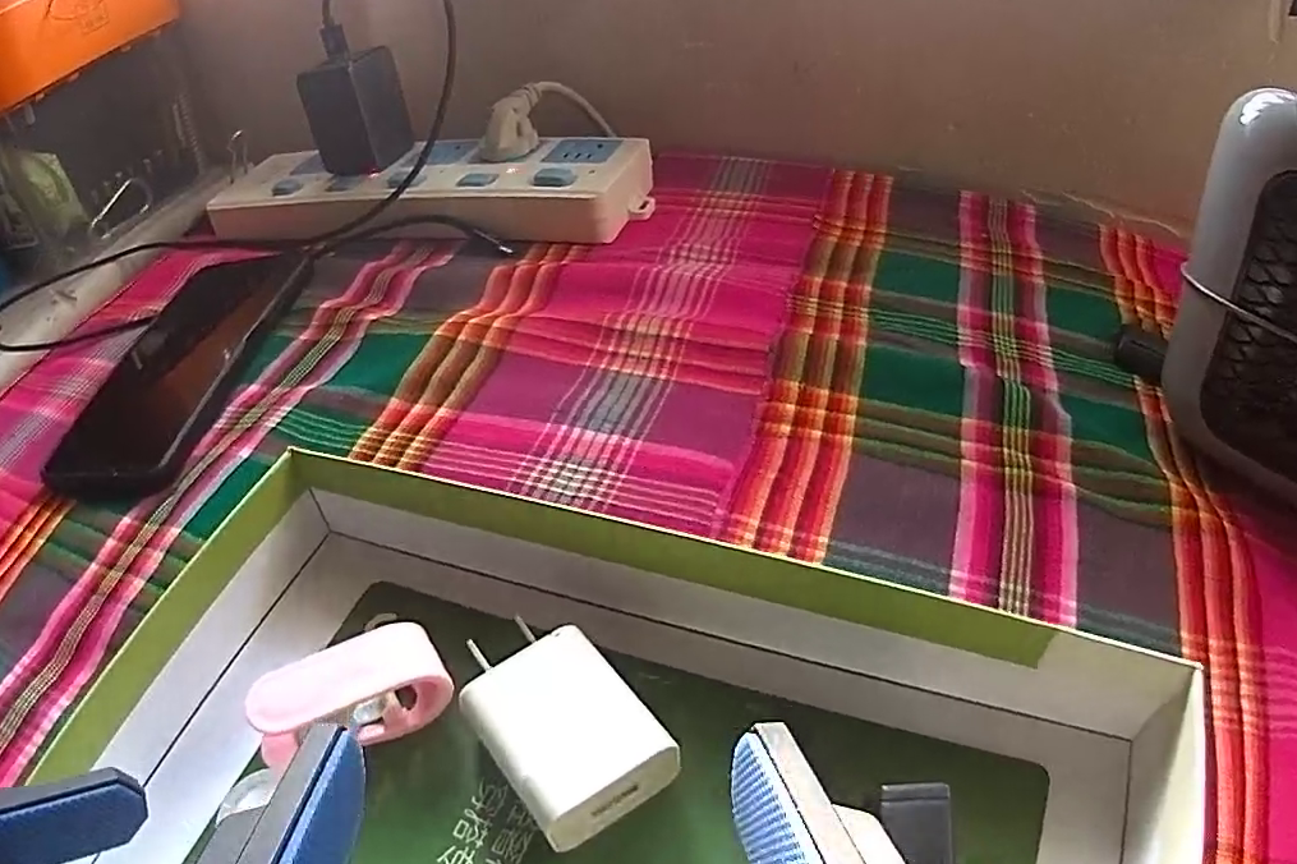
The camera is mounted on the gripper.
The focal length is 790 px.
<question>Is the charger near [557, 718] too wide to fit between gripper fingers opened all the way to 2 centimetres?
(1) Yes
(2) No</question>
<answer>(1) Yes</answer>
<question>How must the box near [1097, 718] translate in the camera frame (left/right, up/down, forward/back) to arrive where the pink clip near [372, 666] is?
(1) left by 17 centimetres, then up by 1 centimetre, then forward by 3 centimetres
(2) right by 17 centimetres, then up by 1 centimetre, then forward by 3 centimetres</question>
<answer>(1) left by 17 centimetres, then up by 1 centimetre, then forward by 3 centimetres</answer>
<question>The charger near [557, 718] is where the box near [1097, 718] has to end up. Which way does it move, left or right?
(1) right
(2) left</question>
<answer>(2) left</answer>
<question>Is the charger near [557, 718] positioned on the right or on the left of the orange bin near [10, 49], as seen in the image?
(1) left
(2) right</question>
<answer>(2) right</answer>
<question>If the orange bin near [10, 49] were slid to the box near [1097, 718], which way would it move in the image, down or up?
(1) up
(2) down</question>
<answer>(2) down</answer>
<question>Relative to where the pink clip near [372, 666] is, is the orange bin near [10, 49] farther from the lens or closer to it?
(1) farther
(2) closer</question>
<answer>(1) farther</answer>
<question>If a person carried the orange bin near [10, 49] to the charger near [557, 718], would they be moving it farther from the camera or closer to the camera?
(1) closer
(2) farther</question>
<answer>(1) closer</answer>
